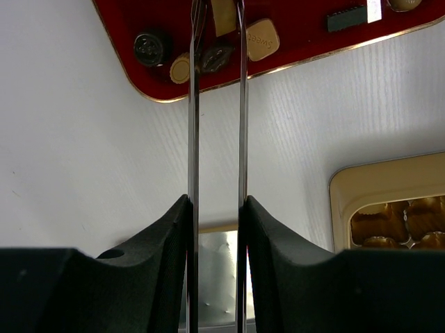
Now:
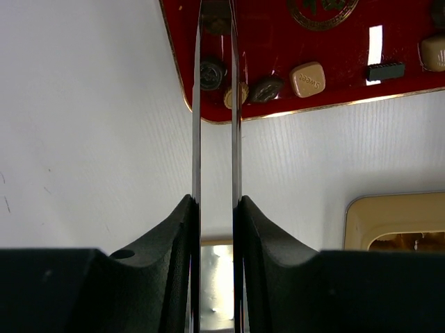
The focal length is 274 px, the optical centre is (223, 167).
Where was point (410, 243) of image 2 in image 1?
[400, 214]
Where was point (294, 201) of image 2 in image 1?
[270, 180]
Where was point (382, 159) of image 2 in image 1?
[359, 122]
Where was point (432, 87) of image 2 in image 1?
[402, 27]
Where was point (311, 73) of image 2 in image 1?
[261, 32]
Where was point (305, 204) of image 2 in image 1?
[283, 181]
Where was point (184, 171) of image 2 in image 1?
[148, 158]
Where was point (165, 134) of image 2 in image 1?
[121, 121]
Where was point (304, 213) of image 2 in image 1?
[283, 191]
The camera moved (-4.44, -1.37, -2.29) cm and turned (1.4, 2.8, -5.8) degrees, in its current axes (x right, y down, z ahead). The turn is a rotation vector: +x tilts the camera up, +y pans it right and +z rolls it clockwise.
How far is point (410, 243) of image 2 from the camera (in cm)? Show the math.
Same point in image 1: (400, 214)
Lens distortion: small
Corrected for the turn = (400, 214) rotated by (-1.4, -2.8, 5.8) degrees = (377, 236)
Shift in x = 377 - 410 = -33 px
Pixels from centre = 377 - 223 = 154 px
Depth = (focal length * move right - pixels from centre * move ahead) / shift = (274 * (-4.44) - 154 * (-2.29)) / (-33) = (-1216.56 - (-352.66)) / (-33) = -863.9 / (-33) = 26.2 cm
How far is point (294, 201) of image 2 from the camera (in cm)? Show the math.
Same point in image 1: (270, 180)
Lens distortion: small
Corrected for the turn = (270, 180) rotated by (-1.4, -2.8, 5.8) degrees = (255, 191)
Shift in x = 255 - 294 = -39 px
Pixels from centre = 255 - 223 = 32 px
Depth = (focal length * move right - pixels from centre * move ahead) / shift = (274 * (-4.44) - 32 * (-2.29)) / (-39) = (-1216.56 - (-73.28)) / (-39) = -1143.28 / (-39) = 29.3 cm
